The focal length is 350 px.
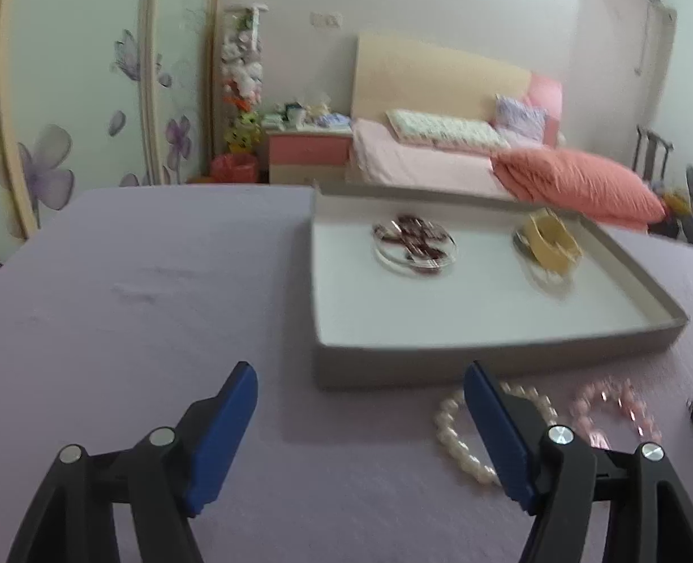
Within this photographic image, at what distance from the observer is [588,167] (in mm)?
1091

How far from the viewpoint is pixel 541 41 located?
1704mm

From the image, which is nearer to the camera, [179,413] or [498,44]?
[179,413]

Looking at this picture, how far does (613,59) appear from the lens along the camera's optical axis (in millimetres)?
1712

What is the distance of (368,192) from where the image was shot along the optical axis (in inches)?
13.03

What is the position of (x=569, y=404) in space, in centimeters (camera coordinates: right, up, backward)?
(14.0, -7.8, -17.6)

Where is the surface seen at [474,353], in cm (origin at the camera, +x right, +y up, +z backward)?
(6.5, -3.7, -16.8)

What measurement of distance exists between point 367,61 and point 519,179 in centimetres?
116.2

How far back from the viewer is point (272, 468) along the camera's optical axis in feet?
0.466

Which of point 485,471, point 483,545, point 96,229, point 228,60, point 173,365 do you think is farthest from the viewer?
point 228,60

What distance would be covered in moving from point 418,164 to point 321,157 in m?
0.617

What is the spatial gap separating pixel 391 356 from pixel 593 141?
305.8cm

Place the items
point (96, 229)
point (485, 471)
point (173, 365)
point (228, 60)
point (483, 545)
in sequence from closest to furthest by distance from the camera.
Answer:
point (483, 545), point (485, 471), point (173, 365), point (96, 229), point (228, 60)

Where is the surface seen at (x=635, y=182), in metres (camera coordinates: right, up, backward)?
(1.242, 0.430, -1.069)

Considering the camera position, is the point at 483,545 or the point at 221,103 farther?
the point at 221,103

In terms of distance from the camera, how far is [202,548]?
0.344 feet

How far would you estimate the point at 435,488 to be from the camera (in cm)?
13.8

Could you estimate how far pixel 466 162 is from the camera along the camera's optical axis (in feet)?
5.165

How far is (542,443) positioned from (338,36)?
7.339 feet

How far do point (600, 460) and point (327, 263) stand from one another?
233 mm

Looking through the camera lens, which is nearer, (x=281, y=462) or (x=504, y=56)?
(x=281, y=462)

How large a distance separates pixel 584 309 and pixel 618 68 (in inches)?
119.94

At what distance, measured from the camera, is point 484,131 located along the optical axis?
1818 millimetres
